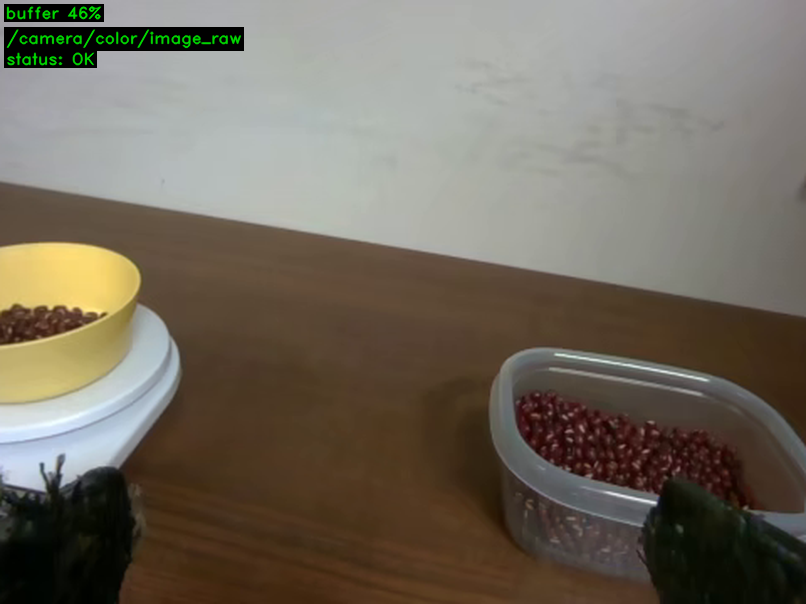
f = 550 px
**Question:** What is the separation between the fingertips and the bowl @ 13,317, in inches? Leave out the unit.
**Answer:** 13.4

